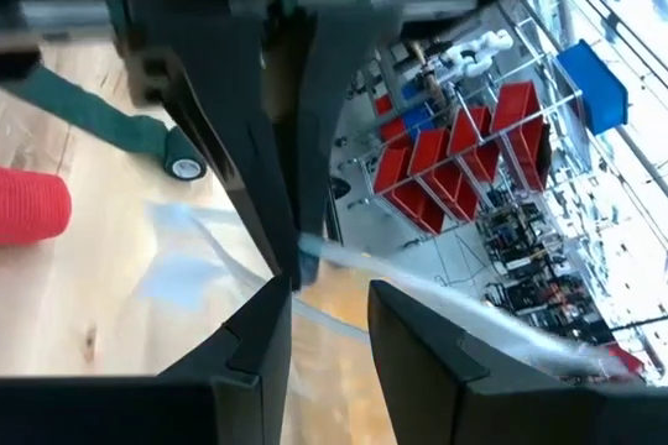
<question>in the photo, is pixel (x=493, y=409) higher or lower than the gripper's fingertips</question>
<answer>In the photo, pixel (x=493, y=409) appears lower than the gripper's fingertips.</answer>
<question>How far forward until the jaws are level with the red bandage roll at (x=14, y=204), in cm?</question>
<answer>It's 14.7 centimeters.</answer>
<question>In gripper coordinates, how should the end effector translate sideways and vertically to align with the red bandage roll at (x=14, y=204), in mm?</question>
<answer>It's 192 millimeters to the left and 22 millimeters down in the gripper's frame.</answer>
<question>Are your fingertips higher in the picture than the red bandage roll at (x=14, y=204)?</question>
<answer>No.</answer>
